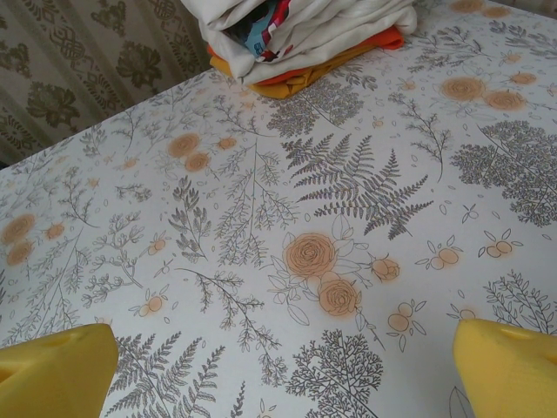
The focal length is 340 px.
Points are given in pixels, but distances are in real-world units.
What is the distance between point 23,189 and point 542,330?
1.736 feet

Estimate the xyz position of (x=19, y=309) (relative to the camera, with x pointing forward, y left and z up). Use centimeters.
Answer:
(29.9, 23.3, -9.0)

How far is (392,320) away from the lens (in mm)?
220

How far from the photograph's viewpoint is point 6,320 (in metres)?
0.295

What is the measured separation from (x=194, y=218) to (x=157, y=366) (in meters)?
0.130

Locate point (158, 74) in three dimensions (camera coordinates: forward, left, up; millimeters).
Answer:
(539, 195, 214)

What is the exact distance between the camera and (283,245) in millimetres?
276

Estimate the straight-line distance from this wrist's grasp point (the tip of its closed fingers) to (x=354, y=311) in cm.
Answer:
14.9

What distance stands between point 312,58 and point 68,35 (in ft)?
1.124

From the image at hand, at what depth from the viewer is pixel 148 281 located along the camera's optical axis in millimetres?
285

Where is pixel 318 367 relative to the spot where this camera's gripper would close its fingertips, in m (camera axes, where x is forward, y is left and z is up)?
(0.120, -0.022, -0.064)

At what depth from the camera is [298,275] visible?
25.6 cm

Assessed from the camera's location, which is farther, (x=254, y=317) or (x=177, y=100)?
(x=177, y=100)

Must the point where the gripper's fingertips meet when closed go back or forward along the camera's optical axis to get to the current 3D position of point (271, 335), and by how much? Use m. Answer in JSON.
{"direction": "forward", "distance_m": 0.139}

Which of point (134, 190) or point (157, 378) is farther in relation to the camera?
point (134, 190)

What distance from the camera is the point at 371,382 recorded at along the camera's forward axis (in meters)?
0.201

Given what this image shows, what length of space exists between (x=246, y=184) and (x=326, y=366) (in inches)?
7.10

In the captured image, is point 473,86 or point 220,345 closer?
point 220,345

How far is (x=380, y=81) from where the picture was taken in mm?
380

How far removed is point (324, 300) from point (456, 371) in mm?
89

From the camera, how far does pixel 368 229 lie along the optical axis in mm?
266

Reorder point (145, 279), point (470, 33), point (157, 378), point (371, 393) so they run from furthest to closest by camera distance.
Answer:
point (470, 33)
point (145, 279)
point (157, 378)
point (371, 393)

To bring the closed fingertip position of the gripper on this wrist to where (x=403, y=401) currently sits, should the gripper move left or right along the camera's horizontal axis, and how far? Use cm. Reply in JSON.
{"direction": "right", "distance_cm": 6.8}

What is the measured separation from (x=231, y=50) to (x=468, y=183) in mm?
268

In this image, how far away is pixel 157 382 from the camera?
23.1 cm

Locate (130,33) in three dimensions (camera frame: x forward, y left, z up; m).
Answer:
(0.487, 0.219, 0.254)

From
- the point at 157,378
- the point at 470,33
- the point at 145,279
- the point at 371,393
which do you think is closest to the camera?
the point at 371,393
